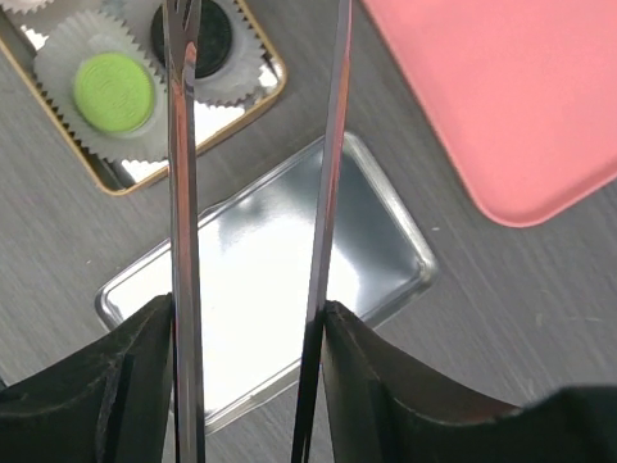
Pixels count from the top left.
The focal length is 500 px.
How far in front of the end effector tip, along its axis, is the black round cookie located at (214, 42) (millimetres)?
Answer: 191 mm
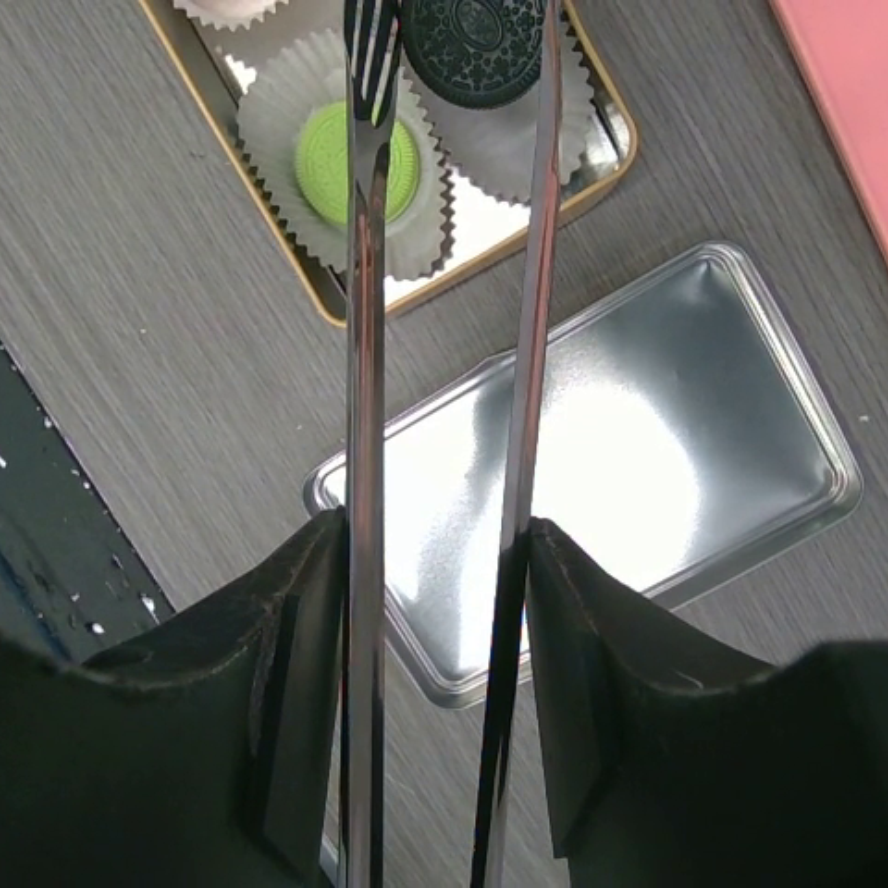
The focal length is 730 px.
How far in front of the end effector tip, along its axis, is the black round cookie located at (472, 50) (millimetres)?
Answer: 48 mm
